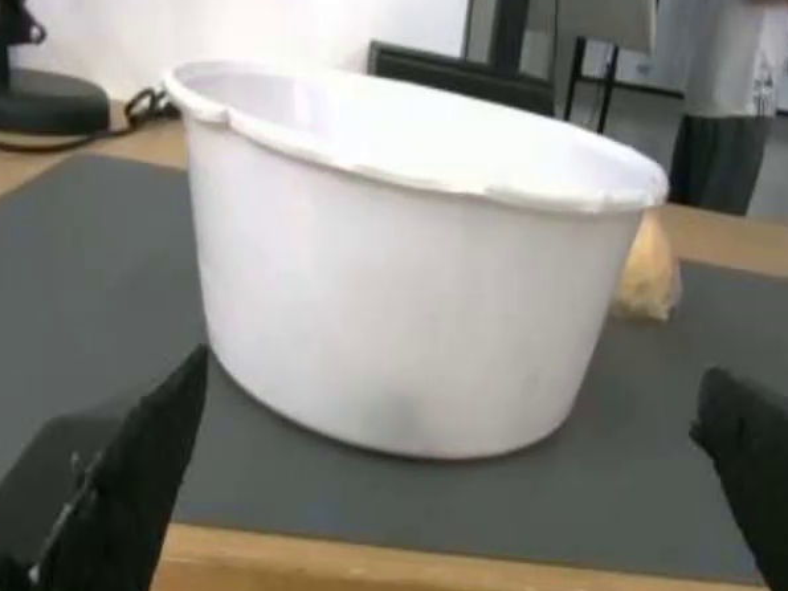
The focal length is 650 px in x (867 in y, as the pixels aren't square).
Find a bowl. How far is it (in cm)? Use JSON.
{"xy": [403, 308], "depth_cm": 22.6}
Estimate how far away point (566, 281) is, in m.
0.236
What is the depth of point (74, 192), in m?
0.445
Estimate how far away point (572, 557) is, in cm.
23.3
